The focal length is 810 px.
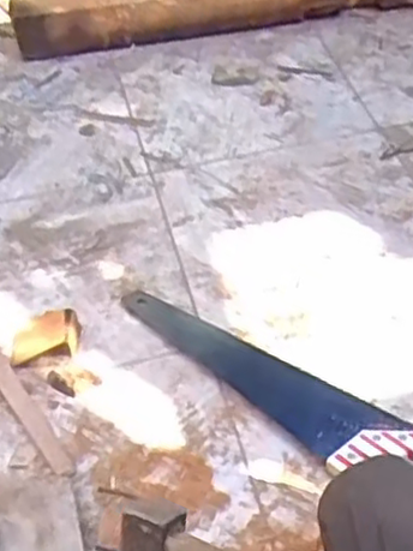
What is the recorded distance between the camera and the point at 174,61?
65.75 inches

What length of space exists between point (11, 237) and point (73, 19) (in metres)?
0.61

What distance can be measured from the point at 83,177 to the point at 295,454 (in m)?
0.67

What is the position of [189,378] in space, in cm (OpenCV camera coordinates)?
(-2.2, 13.5, 105.3)

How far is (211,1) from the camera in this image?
179.7 centimetres

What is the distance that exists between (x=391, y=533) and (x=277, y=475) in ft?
1.14

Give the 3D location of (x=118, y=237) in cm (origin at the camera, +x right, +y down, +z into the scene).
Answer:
(-13.3, -5.4, 129.3)

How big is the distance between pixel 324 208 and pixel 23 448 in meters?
0.59

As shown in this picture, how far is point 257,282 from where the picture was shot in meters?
1.18

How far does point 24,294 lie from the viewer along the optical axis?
1215 millimetres

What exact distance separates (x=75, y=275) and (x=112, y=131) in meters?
0.38

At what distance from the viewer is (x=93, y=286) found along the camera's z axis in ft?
4.00

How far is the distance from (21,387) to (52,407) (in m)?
0.05

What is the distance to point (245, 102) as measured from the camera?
1.55 m

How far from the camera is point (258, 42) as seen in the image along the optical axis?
5.541 ft

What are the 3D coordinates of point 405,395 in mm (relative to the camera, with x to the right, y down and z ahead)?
(253, 152, 1004)

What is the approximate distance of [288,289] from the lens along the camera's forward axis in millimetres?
1151

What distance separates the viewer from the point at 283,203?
131.8cm
